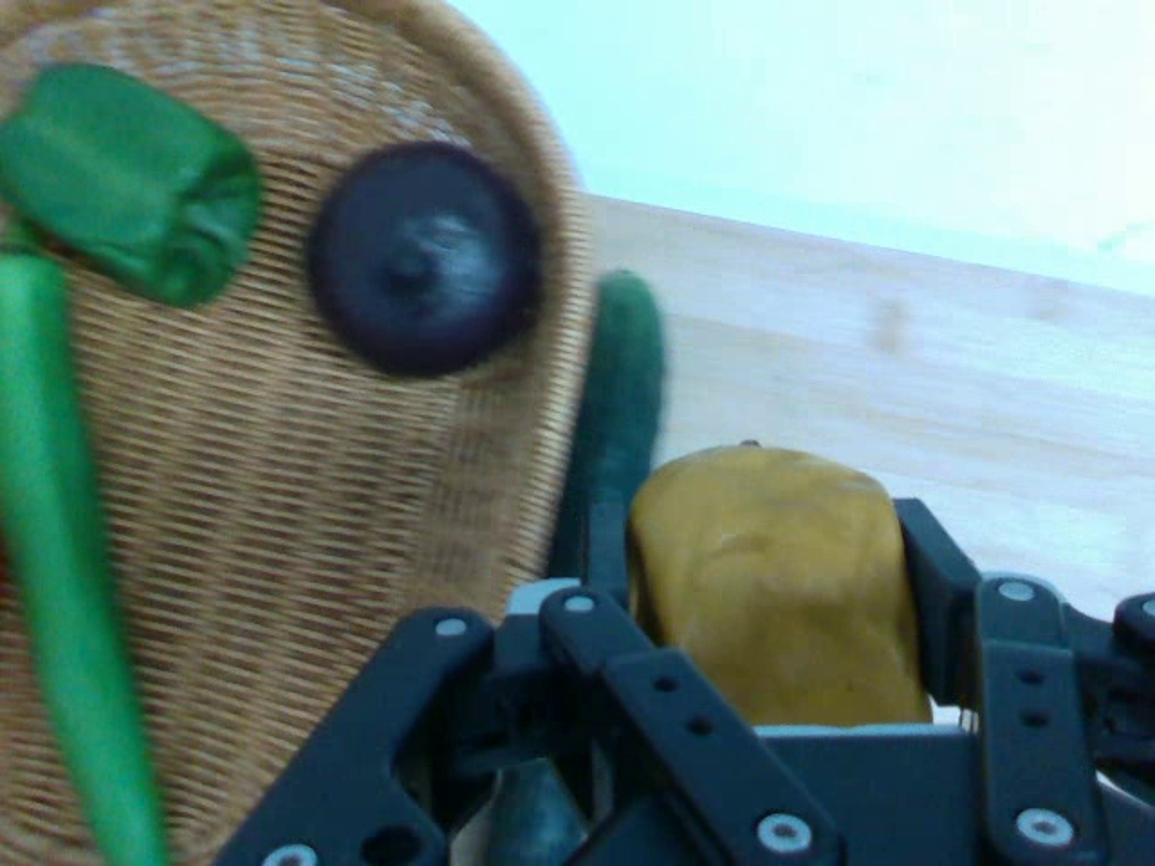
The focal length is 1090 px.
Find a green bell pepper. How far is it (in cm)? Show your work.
Pixel: (127, 181)
Edge pixels: (81, 253), (182, 104)
Apparent span = √((182 - 81)² + (253 - 104)²) = 180 px
True span ≈ 6.1 cm
Depth = focal length × true span / apparent span = 1090 × 6.1 / 180 = 36.9 cm
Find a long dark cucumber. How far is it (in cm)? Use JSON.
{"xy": [618, 406], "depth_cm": 38.9}
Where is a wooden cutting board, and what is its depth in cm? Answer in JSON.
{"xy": [903, 379], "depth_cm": 43.2}
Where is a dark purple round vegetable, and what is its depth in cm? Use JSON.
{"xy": [423, 257], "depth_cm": 35.6}
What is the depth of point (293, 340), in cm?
41.7
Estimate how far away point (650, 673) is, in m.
0.116
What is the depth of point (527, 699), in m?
0.138
